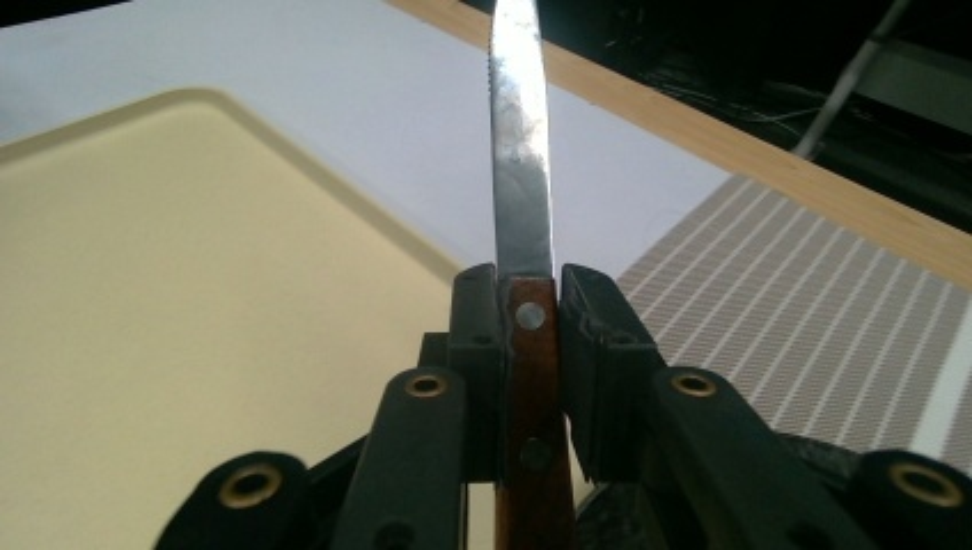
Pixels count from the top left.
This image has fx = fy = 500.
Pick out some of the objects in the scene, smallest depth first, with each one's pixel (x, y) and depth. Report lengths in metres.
- beige tray: [184, 289]; 0.250 m
- striped placemat: [833, 335]; 0.264 m

